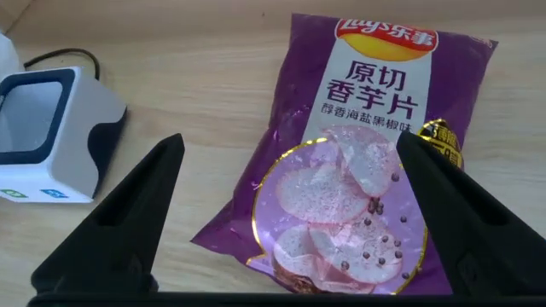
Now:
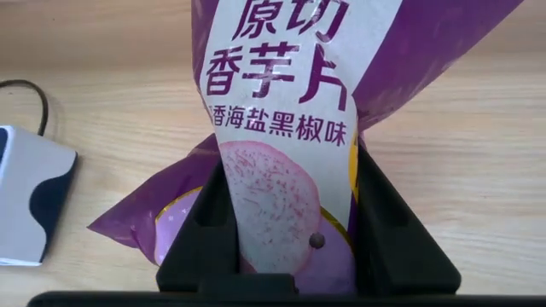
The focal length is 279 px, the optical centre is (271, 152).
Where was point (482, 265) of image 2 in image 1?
[532, 196]
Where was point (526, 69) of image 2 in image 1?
out of view
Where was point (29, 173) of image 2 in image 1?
[88, 113]
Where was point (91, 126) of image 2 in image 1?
[139, 85]
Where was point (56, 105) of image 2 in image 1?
[106, 69]
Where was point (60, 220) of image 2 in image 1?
[109, 165]
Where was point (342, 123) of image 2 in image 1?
moved
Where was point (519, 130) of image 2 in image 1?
out of view
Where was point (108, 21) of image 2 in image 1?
out of view
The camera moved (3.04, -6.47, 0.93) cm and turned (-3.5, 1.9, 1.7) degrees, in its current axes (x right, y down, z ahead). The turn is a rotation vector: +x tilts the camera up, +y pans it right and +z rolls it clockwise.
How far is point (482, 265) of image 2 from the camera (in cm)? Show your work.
Match in image 1: (532, 196)
Lens distortion: small
Without the rotation = (532, 196) rotated by (3.5, -1.9, -1.7) degrees = (514, 170)
Shift in y = 170 - 265 = -95 px
Pixels from centre = 170 - 152 = 18 px
Depth = (focal length * move down - pixels from centre * move ahead) / shift = (279 * (-6.47) - 18 * 0.93) / (-95) = (-1805.13 - 16.74) / (-95) = -1821.87 / (-95) = 19.2 cm
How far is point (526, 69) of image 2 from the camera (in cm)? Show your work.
Match in image 1: out of view, so can't triangulate
Depth: about 25.0 cm
